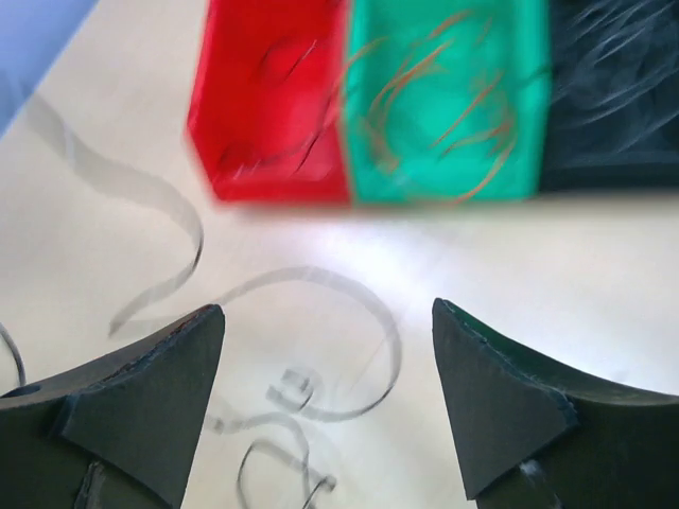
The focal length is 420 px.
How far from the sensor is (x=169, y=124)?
40.5 centimetres

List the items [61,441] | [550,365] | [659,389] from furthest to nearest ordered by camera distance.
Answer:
1. [659,389]
2. [550,365]
3. [61,441]

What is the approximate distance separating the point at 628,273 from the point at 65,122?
0.538 meters

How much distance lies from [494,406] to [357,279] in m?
0.234

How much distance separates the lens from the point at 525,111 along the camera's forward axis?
24.8cm

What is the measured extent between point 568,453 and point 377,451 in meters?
0.255

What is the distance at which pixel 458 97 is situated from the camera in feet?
1.065

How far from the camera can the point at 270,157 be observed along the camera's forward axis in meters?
0.359

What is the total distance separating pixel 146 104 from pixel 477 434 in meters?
0.439

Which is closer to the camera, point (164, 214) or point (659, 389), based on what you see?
point (659, 389)

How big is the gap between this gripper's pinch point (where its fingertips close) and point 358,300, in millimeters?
170

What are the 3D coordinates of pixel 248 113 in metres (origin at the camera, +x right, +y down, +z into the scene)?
(-0.081, -0.125, 0.364)

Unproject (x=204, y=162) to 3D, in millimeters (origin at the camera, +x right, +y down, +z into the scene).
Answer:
(-105, -73, 320)

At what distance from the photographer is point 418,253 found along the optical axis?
313 mm

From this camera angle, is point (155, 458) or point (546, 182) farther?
point (546, 182)

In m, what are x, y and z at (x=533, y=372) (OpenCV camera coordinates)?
(0.038, 0.023, 0.082)

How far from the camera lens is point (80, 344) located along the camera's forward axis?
378mm

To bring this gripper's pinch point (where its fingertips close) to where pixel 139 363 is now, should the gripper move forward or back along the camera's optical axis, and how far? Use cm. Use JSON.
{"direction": "back", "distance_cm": 5.9}

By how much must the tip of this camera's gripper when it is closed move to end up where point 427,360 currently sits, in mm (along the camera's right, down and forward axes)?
(65, 53, 146)

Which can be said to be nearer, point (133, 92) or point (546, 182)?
point (546, 182)

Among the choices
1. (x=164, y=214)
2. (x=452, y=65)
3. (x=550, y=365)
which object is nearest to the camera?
(x=550, y=365)

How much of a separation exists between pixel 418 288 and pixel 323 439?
0.129 metres

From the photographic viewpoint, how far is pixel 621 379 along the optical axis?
262 millimetres

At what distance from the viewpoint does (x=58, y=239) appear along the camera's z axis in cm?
41.2

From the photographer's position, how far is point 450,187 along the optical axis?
0.910 feet

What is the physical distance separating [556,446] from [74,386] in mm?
83

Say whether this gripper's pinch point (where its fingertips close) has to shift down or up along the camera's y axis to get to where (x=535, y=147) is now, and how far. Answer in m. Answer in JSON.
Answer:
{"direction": "up", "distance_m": 0.087}
